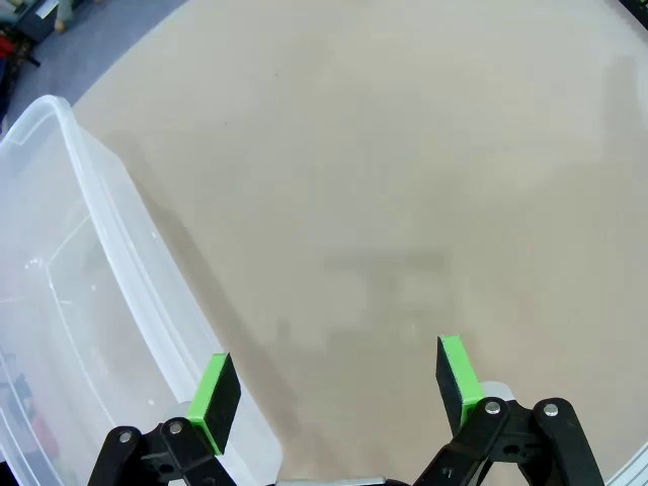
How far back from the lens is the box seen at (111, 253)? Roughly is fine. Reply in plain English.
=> 171 mm from the camera.
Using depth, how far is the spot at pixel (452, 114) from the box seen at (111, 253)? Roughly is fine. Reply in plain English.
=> Roughly 246 mm.
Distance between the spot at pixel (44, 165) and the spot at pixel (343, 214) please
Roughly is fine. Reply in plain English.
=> Roughly 260 mm.
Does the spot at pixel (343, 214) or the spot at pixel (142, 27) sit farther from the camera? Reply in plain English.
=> Looks like the spot at pixel (142, 27).
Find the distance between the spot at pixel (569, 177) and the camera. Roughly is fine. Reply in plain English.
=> Roughly 232 mm from the viewpoint.
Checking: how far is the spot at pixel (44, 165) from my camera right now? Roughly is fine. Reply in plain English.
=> That's 246 mm.
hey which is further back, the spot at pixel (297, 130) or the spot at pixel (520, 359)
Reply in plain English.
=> I'd go with the spot at pixel (297, 130).
